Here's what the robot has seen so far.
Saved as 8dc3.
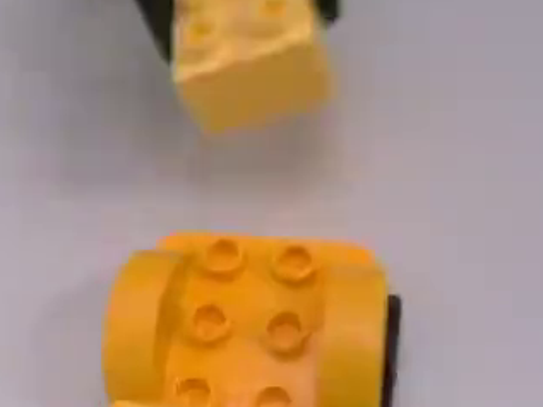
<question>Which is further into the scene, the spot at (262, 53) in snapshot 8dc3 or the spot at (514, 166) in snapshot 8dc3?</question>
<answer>the spot at (514, 166) in snapshot 8dc3</answer>
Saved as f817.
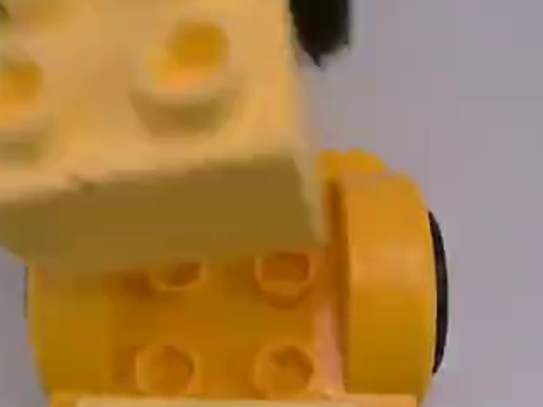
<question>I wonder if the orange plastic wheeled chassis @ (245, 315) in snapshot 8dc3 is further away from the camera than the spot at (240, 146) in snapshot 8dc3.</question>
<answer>no</answer>
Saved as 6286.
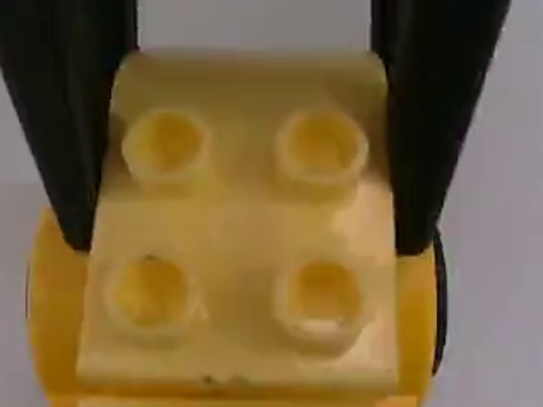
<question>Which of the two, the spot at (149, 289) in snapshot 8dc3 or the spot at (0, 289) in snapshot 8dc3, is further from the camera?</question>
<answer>the spot at (0, 289) in snapshot 8dc3</answer>
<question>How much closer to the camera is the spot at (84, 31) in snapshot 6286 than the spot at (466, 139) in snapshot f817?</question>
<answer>7.0 cm</answer>
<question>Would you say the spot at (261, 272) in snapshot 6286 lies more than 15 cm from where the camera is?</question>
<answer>no</answer>
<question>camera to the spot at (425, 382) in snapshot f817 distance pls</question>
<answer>approximately 8.3 cm</answer>
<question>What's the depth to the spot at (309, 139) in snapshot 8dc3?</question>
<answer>approximately 19.7 cm</answer>
